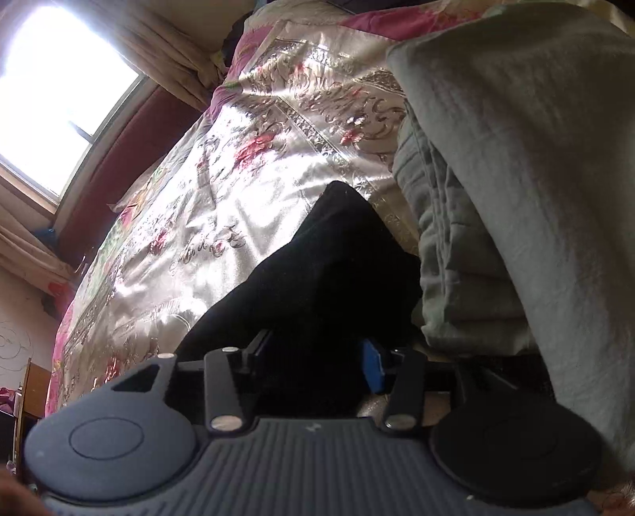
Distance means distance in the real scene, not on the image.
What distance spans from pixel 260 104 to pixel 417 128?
0.478m

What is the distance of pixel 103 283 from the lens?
2.530 ft

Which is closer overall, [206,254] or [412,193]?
[412,193]

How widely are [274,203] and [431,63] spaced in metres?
0.260

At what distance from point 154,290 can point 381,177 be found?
42.9cm

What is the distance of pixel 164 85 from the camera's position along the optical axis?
1.523 m

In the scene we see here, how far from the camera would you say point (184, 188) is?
1.913 ft

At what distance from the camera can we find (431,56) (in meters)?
0.105

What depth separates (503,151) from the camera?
0.233 feet

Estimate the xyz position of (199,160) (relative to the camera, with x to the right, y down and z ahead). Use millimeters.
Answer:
(-249, -230, 586)

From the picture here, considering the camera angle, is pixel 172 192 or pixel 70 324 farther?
pixel 70 324

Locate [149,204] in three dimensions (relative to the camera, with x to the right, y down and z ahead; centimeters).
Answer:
(-48.5, -18.2, 77.1)

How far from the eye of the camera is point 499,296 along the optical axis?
0.088 metres

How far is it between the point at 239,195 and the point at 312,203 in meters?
0.183

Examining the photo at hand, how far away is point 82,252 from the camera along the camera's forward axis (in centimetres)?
184.1

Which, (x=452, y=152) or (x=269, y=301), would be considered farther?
(x=269, y=301)

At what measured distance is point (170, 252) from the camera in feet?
1.636
